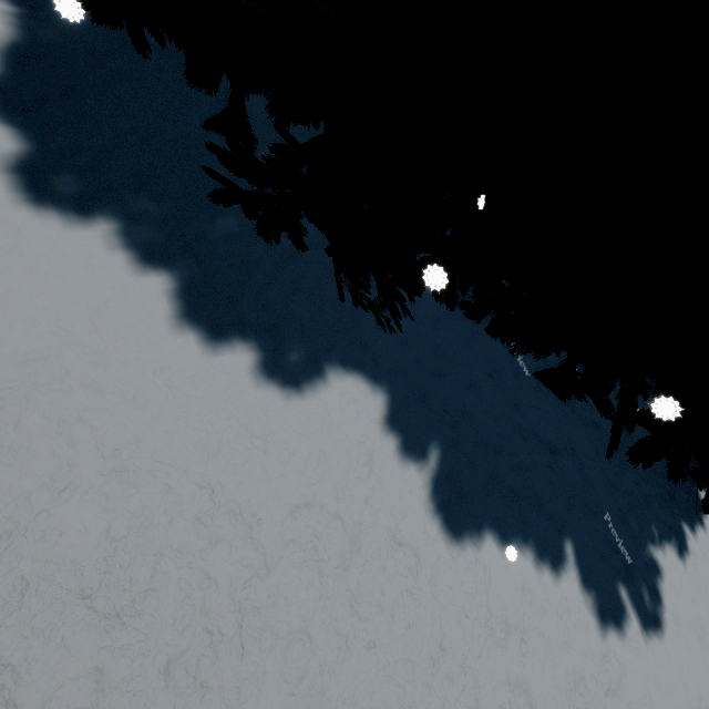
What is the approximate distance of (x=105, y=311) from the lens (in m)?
2.38

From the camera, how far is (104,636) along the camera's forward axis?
1.85 m

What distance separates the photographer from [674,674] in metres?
4.06

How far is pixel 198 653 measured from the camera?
202cm

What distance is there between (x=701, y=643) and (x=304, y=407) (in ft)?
20.0

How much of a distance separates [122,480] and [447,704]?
9.20 ft

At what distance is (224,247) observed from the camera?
3.00 meters

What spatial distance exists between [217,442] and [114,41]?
3691 millimetres

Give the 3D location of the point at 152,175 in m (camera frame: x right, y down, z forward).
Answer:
(-1.65, -1.46, 2.90)

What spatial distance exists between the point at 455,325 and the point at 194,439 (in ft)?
10.1

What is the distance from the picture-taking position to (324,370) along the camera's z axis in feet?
10.1

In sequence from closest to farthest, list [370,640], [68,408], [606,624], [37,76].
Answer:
[68,408] → [370,640] → [37,76] → [606,624]

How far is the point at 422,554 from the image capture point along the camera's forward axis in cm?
295

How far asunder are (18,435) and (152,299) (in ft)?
3.64

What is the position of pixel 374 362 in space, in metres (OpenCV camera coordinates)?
(0.20, 0.08, 3.40)

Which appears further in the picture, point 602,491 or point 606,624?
point 602,491

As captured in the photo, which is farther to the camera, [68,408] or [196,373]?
[196,373]

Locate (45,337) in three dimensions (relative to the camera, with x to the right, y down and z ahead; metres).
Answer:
(-1.88, -0.10, 2.16)

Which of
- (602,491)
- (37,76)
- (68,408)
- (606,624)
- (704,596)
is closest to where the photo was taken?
(68,408)

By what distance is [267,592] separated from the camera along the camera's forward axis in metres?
2.29

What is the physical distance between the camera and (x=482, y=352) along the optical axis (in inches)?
169

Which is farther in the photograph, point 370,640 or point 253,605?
point 370,640

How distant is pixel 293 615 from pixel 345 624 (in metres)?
0.40
